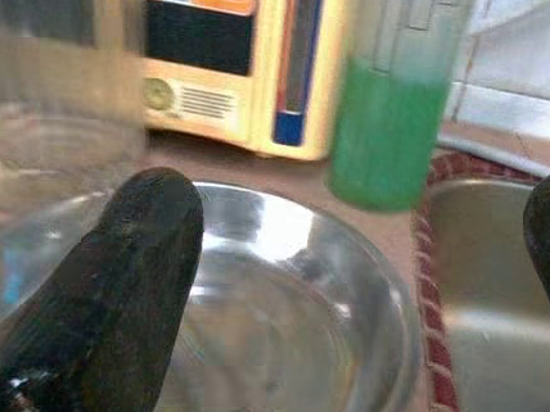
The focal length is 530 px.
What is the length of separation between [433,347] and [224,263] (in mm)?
100

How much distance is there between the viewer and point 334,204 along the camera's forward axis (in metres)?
0.31

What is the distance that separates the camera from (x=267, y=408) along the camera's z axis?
0.19 metres

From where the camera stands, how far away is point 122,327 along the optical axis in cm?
6.8

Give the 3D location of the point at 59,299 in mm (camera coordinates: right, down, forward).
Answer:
(-26, 11, 67)

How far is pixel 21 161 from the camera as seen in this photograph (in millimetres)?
254

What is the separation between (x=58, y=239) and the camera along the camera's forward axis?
216 millimetres

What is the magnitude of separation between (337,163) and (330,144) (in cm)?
1.2

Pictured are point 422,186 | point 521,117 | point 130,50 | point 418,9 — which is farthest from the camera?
point 521,117

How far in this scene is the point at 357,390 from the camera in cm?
19.7

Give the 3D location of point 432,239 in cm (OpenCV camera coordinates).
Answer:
(9.2, 2.0, 29.5)

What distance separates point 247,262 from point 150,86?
124 millimetres

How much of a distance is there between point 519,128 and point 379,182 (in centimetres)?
22.9

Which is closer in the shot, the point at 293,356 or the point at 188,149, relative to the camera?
the point at 293,356

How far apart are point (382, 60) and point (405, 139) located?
0.05 metres

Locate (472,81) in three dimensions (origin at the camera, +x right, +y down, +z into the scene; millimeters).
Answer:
(174, -110, 436)

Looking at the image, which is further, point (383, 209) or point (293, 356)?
point (383, 209)

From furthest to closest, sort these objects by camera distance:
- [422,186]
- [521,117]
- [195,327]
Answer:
[521,117]
[422,186]
[195,327]

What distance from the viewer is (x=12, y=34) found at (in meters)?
0.23

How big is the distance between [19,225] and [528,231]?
0.19 meters

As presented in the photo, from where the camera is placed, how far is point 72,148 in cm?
25.9

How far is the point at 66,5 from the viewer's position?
9.27 inches

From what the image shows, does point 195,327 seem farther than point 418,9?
No
